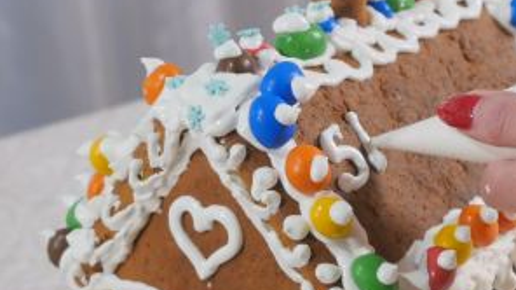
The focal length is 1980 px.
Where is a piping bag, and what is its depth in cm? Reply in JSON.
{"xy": [464, 145], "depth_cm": 69.1}
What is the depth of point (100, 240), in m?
0.732
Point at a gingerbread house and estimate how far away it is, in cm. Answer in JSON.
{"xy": [316, 250], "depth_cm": 68.3}
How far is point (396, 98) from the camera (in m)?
0.728
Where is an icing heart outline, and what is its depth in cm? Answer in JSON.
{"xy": [204, 226], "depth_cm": 70.0}
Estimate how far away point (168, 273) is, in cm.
72.2
